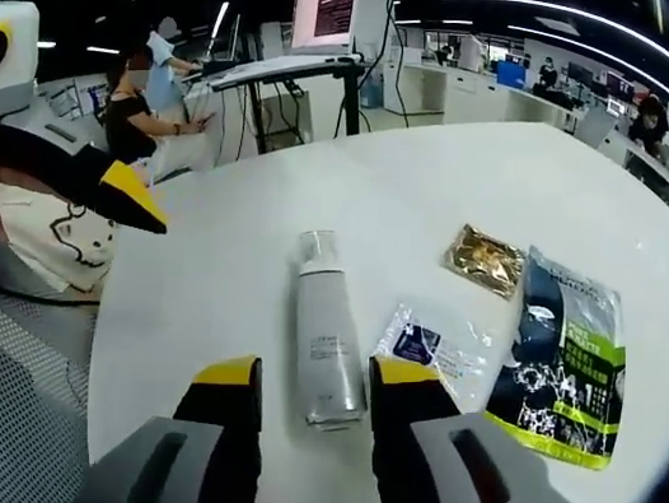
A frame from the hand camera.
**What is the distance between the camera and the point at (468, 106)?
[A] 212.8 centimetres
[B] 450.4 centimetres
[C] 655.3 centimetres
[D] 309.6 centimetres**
[A] 212.8 centimetres

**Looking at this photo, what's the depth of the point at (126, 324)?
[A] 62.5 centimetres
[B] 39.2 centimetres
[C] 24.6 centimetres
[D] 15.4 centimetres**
[D] 15.4 centimetres

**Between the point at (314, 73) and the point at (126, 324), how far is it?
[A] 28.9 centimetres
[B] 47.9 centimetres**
[B] 47.9 centimetres

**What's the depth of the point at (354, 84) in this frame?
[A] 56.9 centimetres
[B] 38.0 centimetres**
[A] 56.9 centimetres

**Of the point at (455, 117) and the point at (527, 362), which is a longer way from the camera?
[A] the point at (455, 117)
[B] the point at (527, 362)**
[A] the point at (455, 117)

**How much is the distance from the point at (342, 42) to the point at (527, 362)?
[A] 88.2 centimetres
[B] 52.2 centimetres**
[B] 52.2 centimetres

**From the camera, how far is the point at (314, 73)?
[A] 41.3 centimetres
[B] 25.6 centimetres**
[A] 41.3 centimetres

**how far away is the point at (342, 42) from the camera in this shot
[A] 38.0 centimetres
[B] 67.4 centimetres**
[A] 38.0 centimetres

